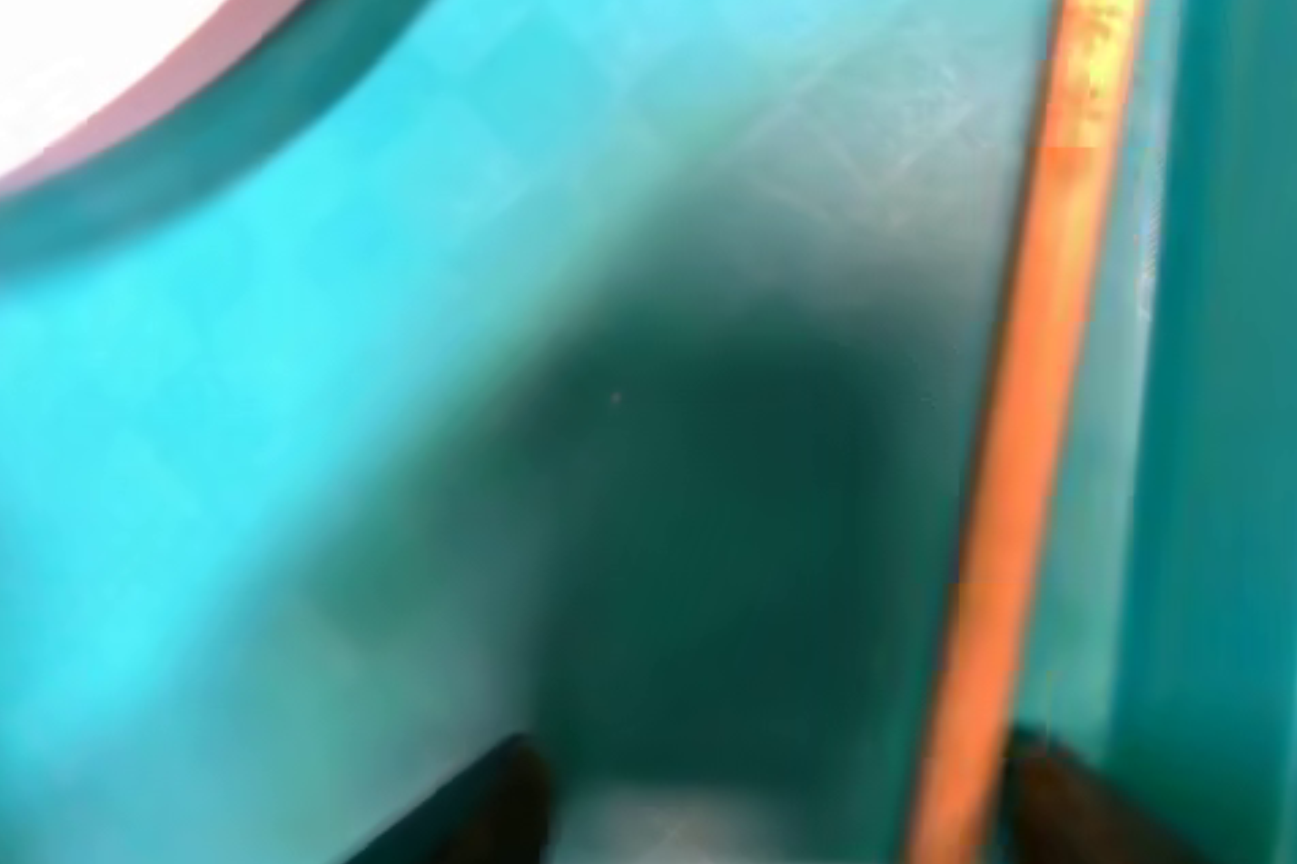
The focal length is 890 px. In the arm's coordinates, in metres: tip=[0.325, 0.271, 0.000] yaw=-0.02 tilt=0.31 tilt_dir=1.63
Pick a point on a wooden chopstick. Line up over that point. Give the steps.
Wooden chopstick: at (1020, 491)
Spot straight below the gripper: (776, 764)
Gap right in the picture ≈ 0.025 m
Gap up in the picture ≈ 0.032 m
Picture right, in the arm's axes = (cos(yaw), sin(yaw)) = (cos(-0.02), sin(-0.02)) = (1.000, -0.020)
Picture up, in the arm's axes = (-sin(yaw), cos(yaw)) = (0.020, 1.000)
Move = gap right × picture right + gap up × picture up = 0.025 × (1.000, -0.020) + 0.032 × (0.020, 1.000) = (0.026, 0.032) m
Goal = tip + move = (0.325, 0.271) + (0.026, 0.032) = (0.351, 0.303) m
Length of the move = √(0.026² + 0.032²) = 0.041 m
Lined up before the move (within 0.02 m)? 0.041 ≥ 0.02, so no
